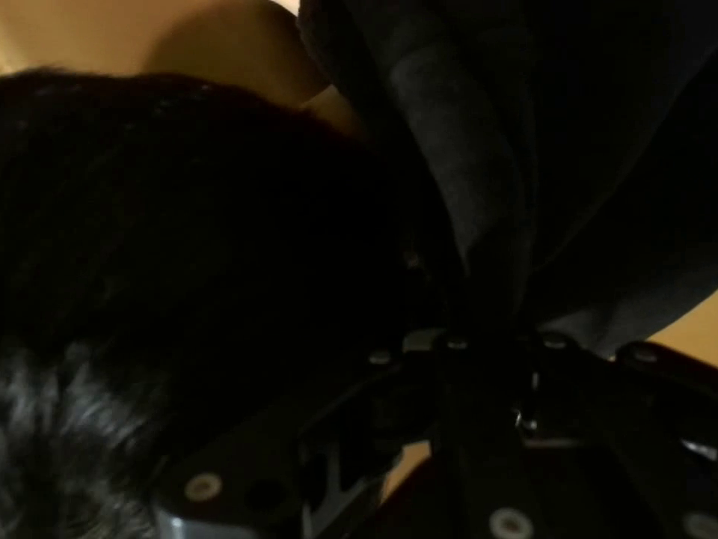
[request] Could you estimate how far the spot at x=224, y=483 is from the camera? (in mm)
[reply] 86 mm
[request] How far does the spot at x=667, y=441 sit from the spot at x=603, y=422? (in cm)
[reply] 1.0 cm
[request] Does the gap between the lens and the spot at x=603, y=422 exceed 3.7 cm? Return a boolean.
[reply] true
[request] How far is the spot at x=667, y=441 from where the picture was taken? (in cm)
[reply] 8.6 cm
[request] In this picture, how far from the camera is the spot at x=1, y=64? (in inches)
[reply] 25.0 in
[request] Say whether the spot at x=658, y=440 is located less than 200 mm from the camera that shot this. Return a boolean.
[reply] true
